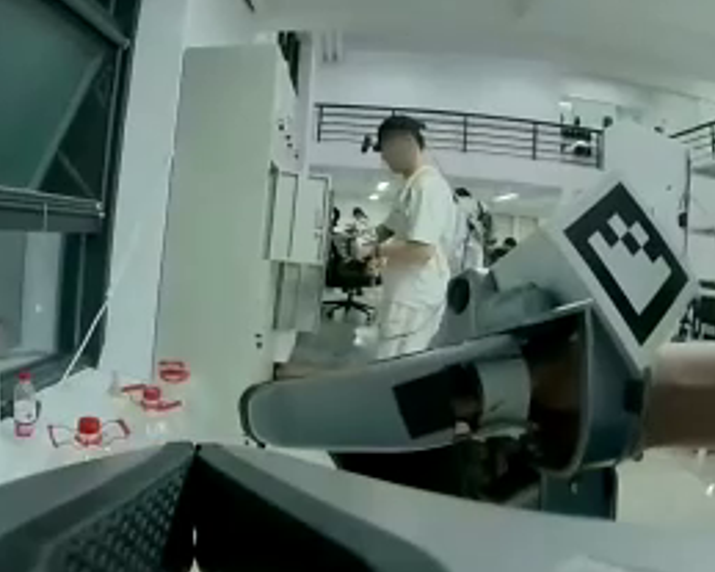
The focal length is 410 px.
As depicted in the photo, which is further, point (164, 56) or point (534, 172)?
point (534, 172)

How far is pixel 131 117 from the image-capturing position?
148.8cm

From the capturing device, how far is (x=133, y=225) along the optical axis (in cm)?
152.8

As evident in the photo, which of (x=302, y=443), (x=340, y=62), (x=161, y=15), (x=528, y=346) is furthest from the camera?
(x=340, y=62)

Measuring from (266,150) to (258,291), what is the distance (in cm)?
55.7

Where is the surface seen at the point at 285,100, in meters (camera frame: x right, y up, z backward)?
(-0.282, 0.826, -1.757)

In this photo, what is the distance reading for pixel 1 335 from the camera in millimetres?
1359

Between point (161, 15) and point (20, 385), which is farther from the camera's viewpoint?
point (161, 15)

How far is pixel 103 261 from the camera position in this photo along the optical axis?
4.986 ft

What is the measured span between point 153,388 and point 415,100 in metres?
6.410

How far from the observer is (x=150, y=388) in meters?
1.233

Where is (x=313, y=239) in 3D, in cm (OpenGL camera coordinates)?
(-19.8, 21.7, -194.9)

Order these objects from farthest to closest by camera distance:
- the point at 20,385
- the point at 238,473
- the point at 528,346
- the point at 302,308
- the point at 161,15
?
the point at 302,308, the point at 161,15, the point at 20,385, the point at 528,346, the point at 238,473

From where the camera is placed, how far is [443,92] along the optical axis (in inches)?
256.98

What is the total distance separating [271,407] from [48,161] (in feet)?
5.912

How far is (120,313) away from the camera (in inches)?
61.08

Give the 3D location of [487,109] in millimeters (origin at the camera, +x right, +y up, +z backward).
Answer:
(2157, 2698, -6584)

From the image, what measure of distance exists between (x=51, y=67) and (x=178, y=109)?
1.793ft

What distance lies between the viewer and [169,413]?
1.190 meters

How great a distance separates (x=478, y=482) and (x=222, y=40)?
2435mm

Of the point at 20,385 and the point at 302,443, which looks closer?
the point at 302,443

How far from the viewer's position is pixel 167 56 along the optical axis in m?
1.488

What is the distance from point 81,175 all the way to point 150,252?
0.467 m
